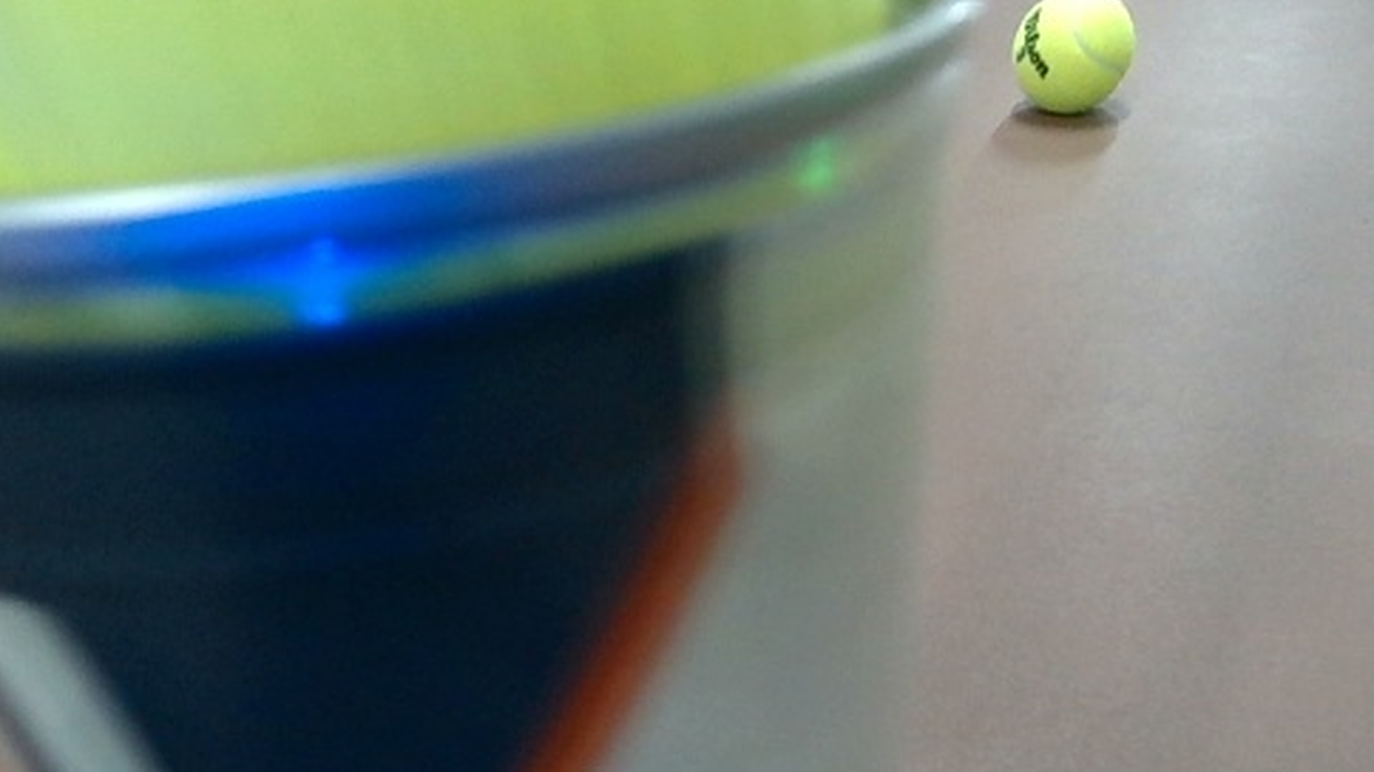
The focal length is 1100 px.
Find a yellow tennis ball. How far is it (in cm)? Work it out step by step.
Position in the image: (1074, 43)
Edges: (1014, 49), (1134, 49)
Size in the image = 1134 - 1014 = 120 px
True size ≈ 6.8 cm
Depth = focal length · true size / size in the image = 1100 · 6.8 / 120 = 62.3 cm
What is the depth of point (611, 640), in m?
0.14
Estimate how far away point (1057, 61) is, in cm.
64.2
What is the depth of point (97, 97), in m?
0.11
